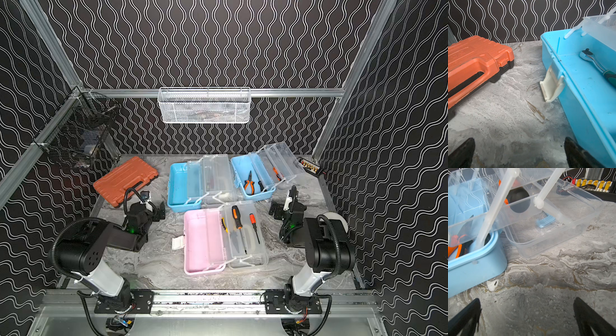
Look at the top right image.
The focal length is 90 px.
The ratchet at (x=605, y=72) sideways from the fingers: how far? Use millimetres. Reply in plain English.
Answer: The left/right gap between the gripper fingers and the ratchet at (x=605, y=72) measures 193 millimetres right.
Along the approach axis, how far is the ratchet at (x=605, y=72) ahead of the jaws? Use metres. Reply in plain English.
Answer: The gripper's remaining advance to be level with the ratchet at (x=605, y=72) is 0.132 metres.
